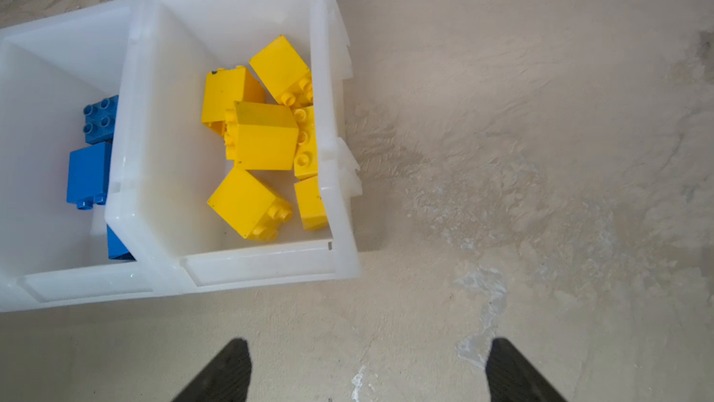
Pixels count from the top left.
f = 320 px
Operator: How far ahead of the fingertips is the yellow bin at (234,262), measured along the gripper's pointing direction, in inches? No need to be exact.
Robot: Still 3 inches.
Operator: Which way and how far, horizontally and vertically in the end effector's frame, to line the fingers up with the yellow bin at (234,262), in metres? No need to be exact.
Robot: Go 0.08 metres to the left and 0.04 metres down.
